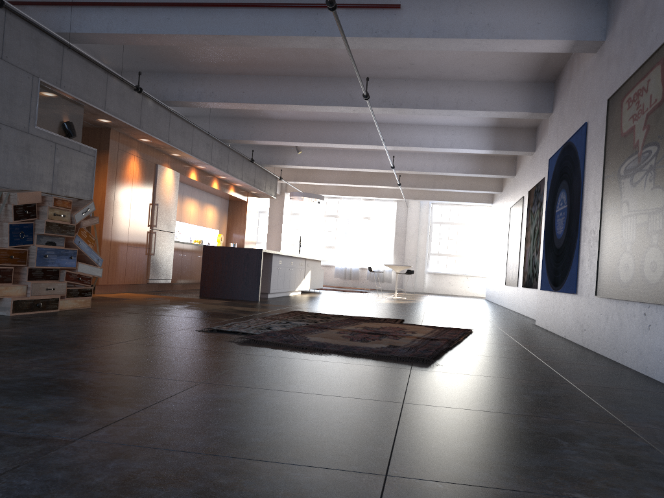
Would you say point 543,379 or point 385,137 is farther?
point 385,137

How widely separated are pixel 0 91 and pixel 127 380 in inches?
194

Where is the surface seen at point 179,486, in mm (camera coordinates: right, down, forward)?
(-519, 659, 1685)

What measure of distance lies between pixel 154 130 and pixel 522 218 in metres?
8.17

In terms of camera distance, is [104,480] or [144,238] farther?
[144,238]

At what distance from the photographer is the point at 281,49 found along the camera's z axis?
28.8 ft

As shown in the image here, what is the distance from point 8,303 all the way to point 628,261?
231 inches

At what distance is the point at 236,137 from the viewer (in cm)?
1306

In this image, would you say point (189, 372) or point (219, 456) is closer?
point (219, 456)

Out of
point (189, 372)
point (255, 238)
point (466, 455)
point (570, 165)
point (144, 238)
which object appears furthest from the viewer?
point (255, 238)

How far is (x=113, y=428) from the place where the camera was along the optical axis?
2190mm

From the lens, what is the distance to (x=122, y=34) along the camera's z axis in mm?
7311

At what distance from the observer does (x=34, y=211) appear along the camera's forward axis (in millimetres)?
6021

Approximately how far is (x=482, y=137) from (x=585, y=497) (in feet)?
36.8

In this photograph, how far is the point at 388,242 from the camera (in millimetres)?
23918

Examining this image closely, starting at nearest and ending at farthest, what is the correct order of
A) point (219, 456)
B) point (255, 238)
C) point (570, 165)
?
point (219, 456)
point (570, 165)
point (255, 238)

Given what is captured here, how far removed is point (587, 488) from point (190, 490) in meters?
1.27

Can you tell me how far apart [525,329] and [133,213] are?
6.94 metres

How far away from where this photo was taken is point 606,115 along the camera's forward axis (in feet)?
20.2

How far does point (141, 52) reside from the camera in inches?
366

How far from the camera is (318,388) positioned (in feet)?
10.5

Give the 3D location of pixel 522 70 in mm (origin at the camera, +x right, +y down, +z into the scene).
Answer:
(2572, -2969, 8915)

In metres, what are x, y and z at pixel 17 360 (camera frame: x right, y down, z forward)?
(-1.99, 0.58, 3.38)
